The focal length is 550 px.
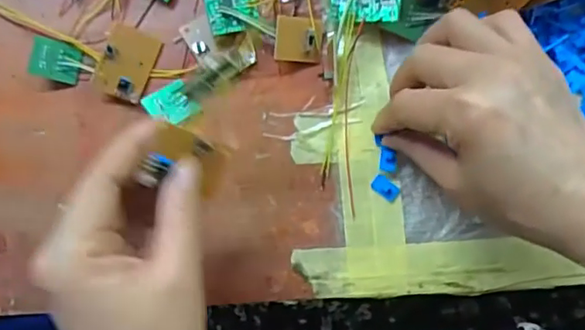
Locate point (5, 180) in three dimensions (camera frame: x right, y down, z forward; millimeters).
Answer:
(-187, 10, 361)

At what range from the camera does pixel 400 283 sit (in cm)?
31.5

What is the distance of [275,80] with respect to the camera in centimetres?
34.5

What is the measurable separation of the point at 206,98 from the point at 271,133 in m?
0.047

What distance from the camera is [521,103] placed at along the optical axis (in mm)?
244

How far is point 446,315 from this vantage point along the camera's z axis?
1.206ft

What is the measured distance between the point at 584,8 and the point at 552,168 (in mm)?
142

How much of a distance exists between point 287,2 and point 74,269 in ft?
0.691

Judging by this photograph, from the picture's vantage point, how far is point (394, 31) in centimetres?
33.3

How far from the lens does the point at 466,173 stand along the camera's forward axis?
0.844ft

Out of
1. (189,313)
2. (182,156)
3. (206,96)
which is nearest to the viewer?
(189,313)

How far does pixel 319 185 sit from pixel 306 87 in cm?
6.2

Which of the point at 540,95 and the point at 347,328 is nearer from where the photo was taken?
the point at 540,95

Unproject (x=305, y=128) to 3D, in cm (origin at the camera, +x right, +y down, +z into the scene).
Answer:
(0.8, -2.2, 33.5)

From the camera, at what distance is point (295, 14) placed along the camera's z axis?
0.348 metres

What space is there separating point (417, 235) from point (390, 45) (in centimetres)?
11.5

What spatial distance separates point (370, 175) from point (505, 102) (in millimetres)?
102

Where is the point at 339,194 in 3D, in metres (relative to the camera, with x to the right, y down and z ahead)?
(0.028, 0.018, 0.327)

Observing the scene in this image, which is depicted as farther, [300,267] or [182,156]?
[300,267]

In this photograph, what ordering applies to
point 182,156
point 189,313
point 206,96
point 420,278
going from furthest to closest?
point 206,96
point 420,278
point 182,156
point 189,313

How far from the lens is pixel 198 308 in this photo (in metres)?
0.241

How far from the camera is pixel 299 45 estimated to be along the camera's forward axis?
0.334 metres

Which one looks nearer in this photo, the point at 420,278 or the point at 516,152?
the point at 516,152
